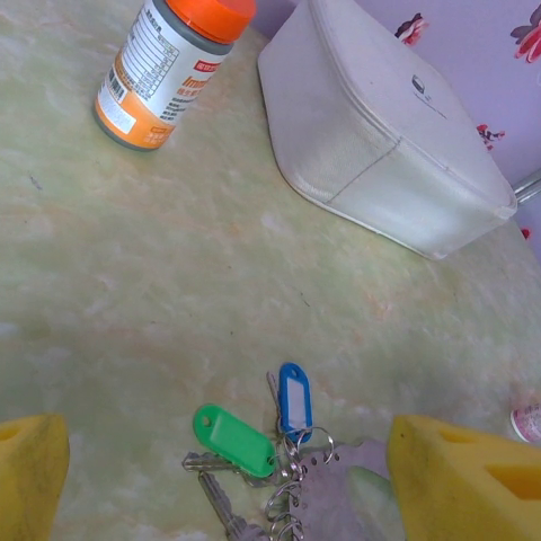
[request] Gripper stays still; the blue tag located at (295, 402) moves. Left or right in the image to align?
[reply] left
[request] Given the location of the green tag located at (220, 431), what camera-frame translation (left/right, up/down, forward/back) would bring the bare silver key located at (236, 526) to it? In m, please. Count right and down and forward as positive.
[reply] [-0.007, -0.039, 0.014]
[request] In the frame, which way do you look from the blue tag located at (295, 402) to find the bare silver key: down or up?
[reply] down
